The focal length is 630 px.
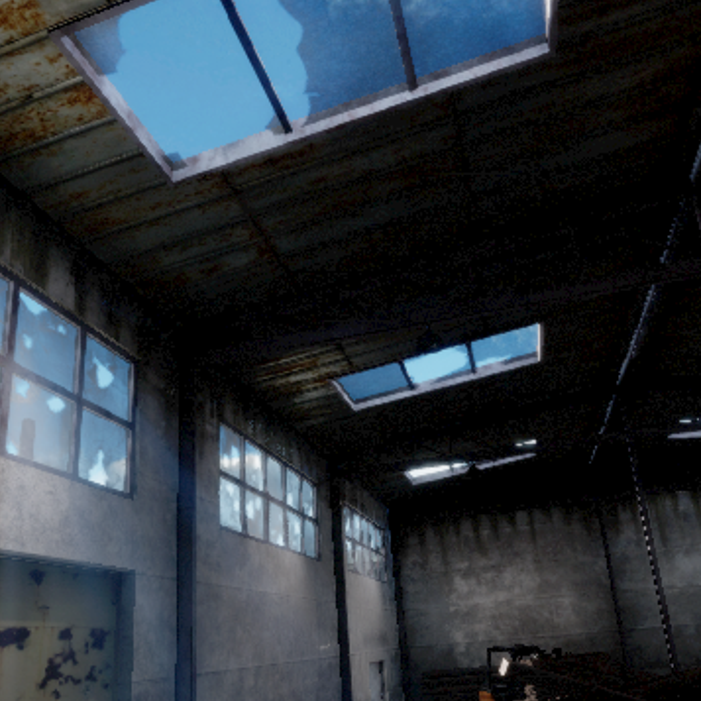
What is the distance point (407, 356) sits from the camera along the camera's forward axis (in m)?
12.8

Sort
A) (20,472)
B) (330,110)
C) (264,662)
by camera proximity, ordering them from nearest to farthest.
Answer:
(20,472) < (330,110) < (264,662)

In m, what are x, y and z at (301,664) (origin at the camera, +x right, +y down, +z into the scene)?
(-1.06, 6.75, 12.57)

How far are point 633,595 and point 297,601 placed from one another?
14.1 m

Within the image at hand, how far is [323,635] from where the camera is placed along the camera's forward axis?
14233 millimetres

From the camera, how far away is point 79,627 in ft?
23.0

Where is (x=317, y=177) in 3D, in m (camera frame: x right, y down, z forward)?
(-0.39, -2.01, 8.18)

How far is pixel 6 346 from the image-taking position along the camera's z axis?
6896 millimetres

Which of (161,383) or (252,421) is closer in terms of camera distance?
(161,383)

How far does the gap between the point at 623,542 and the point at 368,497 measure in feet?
31.5

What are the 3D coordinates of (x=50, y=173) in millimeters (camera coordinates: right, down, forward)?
(-3278, -1842, 7505)

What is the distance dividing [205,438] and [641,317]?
29.5ft

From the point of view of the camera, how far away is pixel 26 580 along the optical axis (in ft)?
21.2

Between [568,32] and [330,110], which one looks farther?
[330,110]

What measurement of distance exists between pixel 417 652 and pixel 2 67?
21621 mm

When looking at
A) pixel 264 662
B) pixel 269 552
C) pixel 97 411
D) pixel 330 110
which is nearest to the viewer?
pixel 330 110

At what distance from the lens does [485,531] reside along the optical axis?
23243 mm

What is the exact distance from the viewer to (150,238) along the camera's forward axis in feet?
28.4

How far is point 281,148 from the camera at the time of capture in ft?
25.1

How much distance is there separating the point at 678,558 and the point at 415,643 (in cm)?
1005

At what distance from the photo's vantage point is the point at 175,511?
9177mm

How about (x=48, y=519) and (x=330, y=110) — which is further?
(x=330, y=110)

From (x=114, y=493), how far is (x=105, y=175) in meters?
3.78
